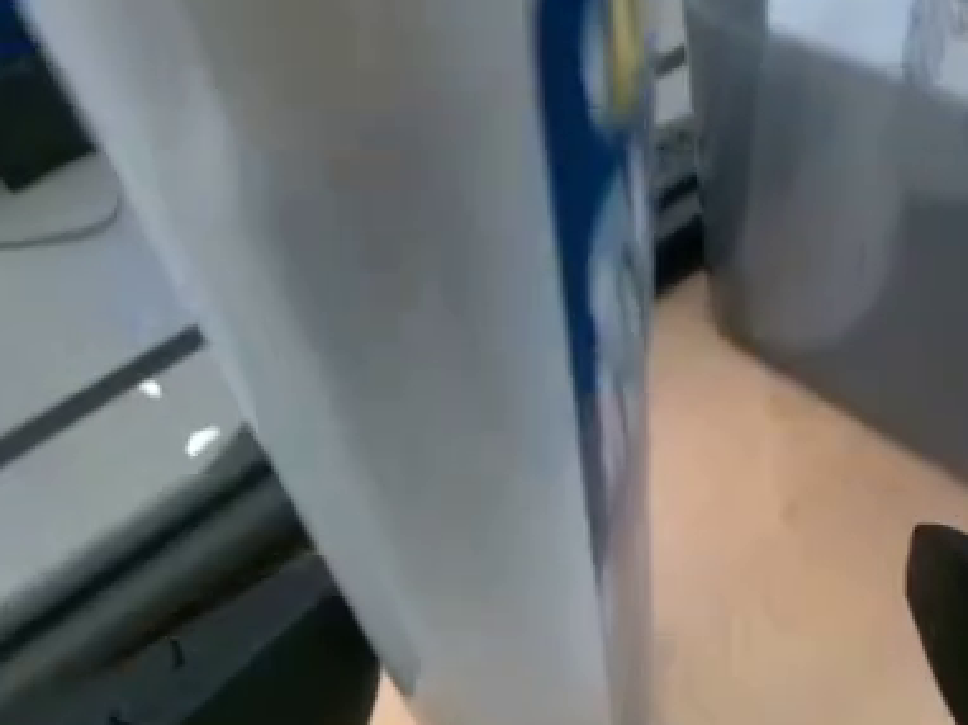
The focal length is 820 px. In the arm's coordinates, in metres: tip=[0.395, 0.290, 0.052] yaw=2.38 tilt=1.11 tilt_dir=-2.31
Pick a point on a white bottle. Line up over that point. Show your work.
White bottle: at (363, 107)
Where the gripper would land: (643, 714)
Gap right in the picture ~ -0.017 m
Gap up in the picture ~ -0.023 m (measured parallel to the ground, though from here the point appears above the landing spot)
Picture right, in the arm's axes = (cos(yaw), sin(yaw)) = (cos(2.38), sin(2.38)) = (-0.724, 0.690)
Picture up, in the arm's axes = (-sin(yaw), cos(yaw)) = (-0.690, -0.724)
Move = gap right * picture right + gap up * picture up = -0.017 * (-0.724, 0.690) + (-0.023) * (-0.690, -0.724) = (0.028, 0.005) m
Goal = tip + move = (0.395, 0.290) + (0.028, 0.005) = (0.423, 0.295) m
Length of the move = sqrt(0.028**2 + 0.005**2) = 0.028 m
Lined up before the move (within 0.02 m)? 0.028 >= 0.02, so no
